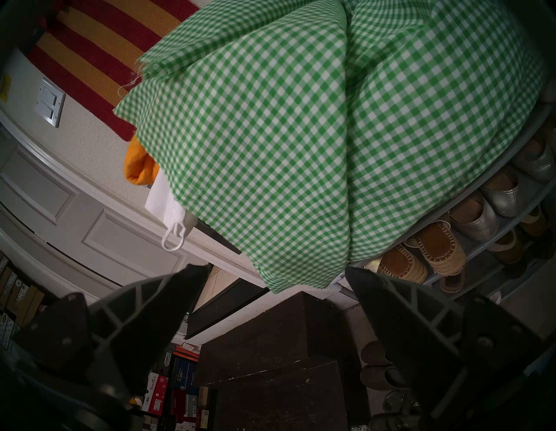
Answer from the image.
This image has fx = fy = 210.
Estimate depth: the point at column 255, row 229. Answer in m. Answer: 0.164 metres.
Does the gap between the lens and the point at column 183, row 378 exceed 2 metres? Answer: No.
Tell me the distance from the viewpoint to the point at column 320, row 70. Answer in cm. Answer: 9.0 centimetres.
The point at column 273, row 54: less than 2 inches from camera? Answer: No.
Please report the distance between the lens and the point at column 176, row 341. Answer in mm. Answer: 1321 millimetres.
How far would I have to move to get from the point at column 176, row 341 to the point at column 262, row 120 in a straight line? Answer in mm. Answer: 1662 millimetres.
